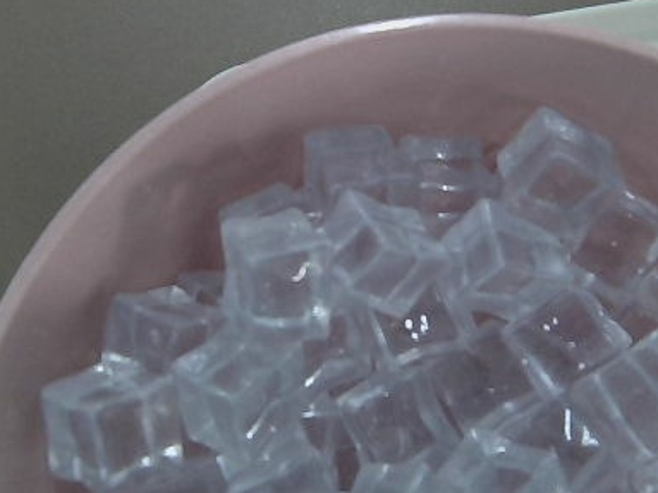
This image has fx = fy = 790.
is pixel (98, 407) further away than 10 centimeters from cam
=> yes
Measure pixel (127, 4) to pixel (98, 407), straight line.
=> The distance of pixel (127, 4) from pixel (98, 407) is about 17.7 centimeters.
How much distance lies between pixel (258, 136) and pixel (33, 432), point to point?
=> The real-world distance between pixel (258, 136) and pixel (33, 432) is approximately 8.2 centimeters.
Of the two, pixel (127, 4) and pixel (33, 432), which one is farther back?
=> Looking at pixel (127, 4) and pixel (33, 432), the one further back is pixel (127, 4).
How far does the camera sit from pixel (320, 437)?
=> Along the camera's viewing axis, pixel (320, 437) is 18.7 centimeters out.
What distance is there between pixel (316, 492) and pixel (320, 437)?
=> In the real scene, pixel (316, 492) and pixel (320, 437) are separated by 1.3 centimeters, point to point.
